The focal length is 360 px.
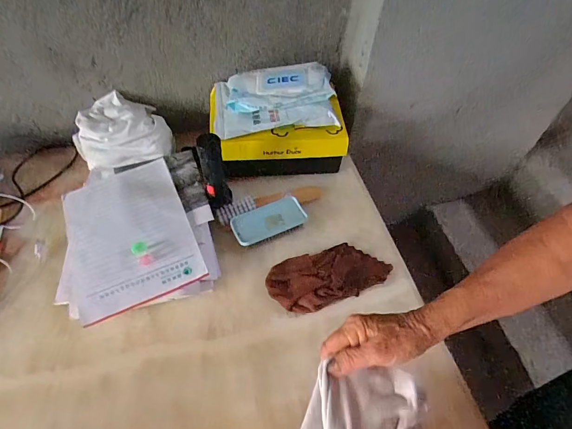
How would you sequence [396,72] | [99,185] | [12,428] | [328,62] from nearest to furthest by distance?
[12,428] < [99,185] < [396,72] < [328,62]

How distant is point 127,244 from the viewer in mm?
573

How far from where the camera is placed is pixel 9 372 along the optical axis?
1.625 ft

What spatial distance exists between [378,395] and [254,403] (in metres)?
0.20

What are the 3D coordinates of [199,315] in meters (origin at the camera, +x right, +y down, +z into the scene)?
(-0.134, 0.157, 0.555)

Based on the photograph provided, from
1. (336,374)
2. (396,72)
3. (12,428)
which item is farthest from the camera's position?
(396,72)

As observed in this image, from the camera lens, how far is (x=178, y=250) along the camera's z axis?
0.56 metres

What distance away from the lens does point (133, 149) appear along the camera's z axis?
68.5 cm

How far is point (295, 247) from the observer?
0.62 m

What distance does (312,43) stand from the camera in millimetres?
720

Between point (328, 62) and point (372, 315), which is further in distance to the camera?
point (328, 62)

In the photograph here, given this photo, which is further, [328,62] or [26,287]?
[328,62]

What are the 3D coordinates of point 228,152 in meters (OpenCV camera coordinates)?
(-0.106, -0.114, 0.657)

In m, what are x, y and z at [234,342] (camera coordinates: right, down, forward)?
(-0.077, 0.191, 0.531)

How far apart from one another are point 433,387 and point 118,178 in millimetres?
619

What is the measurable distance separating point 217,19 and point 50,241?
476 millimetres

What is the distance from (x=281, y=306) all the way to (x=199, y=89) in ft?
1.52

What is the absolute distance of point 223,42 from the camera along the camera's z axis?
2.277ft

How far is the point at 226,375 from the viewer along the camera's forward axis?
50.2cm

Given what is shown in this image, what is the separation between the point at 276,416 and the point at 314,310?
0.504 ft

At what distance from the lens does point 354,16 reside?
2.108 feet

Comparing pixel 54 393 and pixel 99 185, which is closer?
pixel 54 393

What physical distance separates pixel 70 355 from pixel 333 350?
1.277 ft
